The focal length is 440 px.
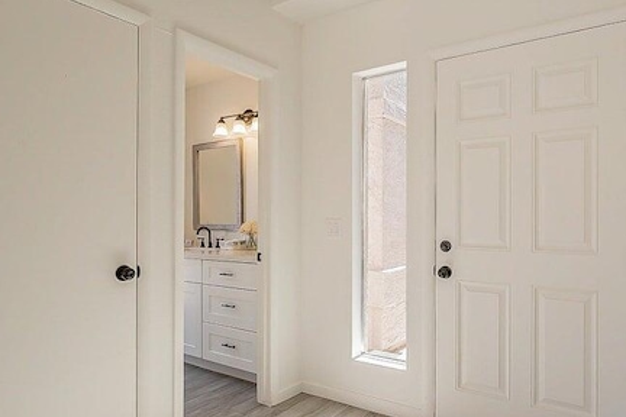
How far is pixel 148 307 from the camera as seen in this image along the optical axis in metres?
2.11

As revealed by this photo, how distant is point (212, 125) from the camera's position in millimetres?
4448

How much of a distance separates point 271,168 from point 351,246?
707mm

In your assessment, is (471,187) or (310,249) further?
(310,249)

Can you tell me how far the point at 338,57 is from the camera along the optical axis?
2859 millimetres

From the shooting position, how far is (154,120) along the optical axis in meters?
2.17

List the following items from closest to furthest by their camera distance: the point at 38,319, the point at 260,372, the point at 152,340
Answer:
the point at 38,319 → the point at 152,340 → the point at 260,372

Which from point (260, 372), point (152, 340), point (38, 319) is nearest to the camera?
point (38, 319)

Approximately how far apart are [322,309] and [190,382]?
1.16m

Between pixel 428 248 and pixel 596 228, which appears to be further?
pixel 428 248

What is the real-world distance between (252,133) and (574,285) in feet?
9.71

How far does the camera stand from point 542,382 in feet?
6.65

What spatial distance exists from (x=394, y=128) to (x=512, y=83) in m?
0.97

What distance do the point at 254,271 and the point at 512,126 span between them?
6.21 ft

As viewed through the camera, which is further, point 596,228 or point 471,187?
point 471,187

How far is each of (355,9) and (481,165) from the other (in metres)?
1.29

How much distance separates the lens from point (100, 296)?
1.95 meters

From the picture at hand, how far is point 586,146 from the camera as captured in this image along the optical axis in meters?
1.96

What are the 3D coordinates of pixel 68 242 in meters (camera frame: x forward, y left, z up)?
(1.86, 0.98, -0.14)

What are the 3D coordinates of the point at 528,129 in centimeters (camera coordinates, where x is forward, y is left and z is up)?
(211, -107, 39)

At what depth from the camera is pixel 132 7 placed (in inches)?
82.8

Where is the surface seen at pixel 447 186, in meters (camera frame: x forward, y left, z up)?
(2.36, -0.74, 0.12)

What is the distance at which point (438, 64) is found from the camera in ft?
7.95
